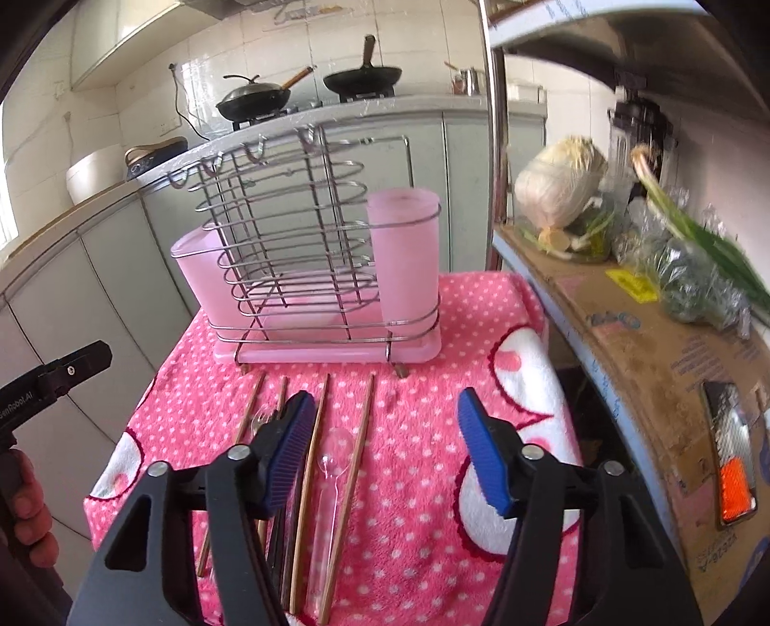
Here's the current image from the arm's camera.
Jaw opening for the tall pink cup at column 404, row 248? around 2.1 inches
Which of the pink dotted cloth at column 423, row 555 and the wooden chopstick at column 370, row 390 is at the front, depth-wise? the pink dotted cloth
